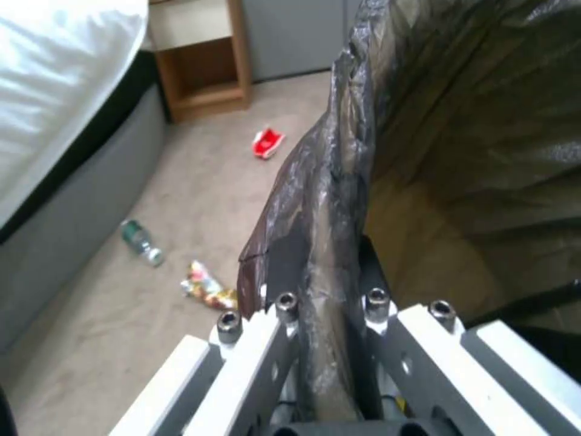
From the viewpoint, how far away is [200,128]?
1.431 m

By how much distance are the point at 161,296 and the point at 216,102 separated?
98.6cm

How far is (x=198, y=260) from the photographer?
0.806 meters

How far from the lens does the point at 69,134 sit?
808 millimetres

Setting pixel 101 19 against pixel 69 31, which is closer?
pixel 69 31

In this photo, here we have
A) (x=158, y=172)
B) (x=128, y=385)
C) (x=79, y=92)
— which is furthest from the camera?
(x=158, y=172)

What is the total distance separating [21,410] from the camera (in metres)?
0.570

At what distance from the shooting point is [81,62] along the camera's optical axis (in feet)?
2.744

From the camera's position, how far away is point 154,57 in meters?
1.321

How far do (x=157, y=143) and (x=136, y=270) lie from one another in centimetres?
55.3

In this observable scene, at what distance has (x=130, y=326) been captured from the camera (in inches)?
26.72

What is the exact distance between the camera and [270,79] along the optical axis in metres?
1.766

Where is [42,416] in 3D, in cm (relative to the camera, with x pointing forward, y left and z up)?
(55.8, 46.9, -28.2)

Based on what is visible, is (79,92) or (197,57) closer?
(79,92)

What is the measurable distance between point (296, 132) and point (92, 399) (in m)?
0.971

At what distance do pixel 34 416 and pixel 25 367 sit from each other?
0.399 feet

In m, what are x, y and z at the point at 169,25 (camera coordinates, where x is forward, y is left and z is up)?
(1.332, 0.541, 0.655)

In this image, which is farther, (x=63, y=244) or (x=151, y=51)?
(x=151, y=51)

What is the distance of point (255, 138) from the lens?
1.207m

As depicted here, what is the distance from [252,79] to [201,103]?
0.373m

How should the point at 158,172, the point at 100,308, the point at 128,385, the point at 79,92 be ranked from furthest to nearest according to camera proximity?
the point at 158,172 > the point at 79,92 > the point at 100,308 > the point at 128,385

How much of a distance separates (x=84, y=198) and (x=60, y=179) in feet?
0.231

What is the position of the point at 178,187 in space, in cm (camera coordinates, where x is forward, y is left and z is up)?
(108.5, 40.6, 8.6)
